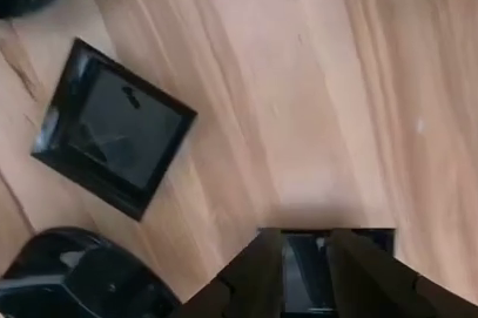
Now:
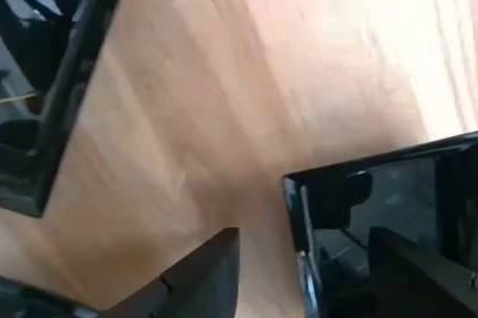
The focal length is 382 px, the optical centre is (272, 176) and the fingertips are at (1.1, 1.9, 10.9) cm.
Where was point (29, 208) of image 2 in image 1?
[137, 217]
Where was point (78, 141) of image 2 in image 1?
[166, 187]
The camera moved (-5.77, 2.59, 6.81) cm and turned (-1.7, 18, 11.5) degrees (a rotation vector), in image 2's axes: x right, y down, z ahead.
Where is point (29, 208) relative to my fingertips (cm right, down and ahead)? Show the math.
In image 1: (137, 217)
Lens distortion: small
Corrected for the turn = (137, 217) rotated by (1.7, -18, -11.5) degrees = (-6, 256)
Disparity in y = 256 - 208 = 48 px
Pixels from centre = 256 - 176 = 80 px
Depth = (focal length * move down - pixels from centre * move ahead) / disparity = (382 * 2.59 - 80 * 6.81) / 48 = (989.38 - 544.8) / 48 = 444.58 / 48 = 9.3 cm
Right of the camera = (x - centre x) * depth / focal length = (29 - 272) * 9.3 / 382 = -5.9 cm
Down from the camera = (y - centre y) * depth / focal length = (208 - 176) * 9.3 / 382 = 0.8 cm
From the fingertips = (right, down, depth) - fingertips = (-5.9, 0.8, 9.3) - (1.1, 1.9, 10.9) = (-7.0, -1.1, -1.6) cm
Between the fingers? no
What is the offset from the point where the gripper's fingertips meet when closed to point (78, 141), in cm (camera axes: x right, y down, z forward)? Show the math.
In image 1: (166, 187)
Lens distortion: small
Corrected for the turn = (166, 187) rotated by (1.7, -18, -11.5) degrees = (24, 214)
Disparity in y = 214 - 141 = 73 px
Pixels from centre = 214 - 176 = 38 px
Depth = (focal length * move down - pixels from centre * move ahead) / disparity = (382 * 2.59 - 38 * 6.81) / 73 = (989.38 - 258.78) / 73 = 730.6 / 73 = 10.0 cm
Right of the camera = (x - centre x) * depth / focal length = (78 - 272) * 10.0 / 382 = -5.1 cm
Down from the camera = (y - centre y) * depth / focal length = (141 - 176) * 10.0 / 382 = -0.9 cm
From the fingertips = (right, down, depth) - fingertips = (-5.1, -0.9, 10.0) - (1.1, 1.9, 10.9) = (-6.2, -2.8, -0.9) cm
Between the fingers? no
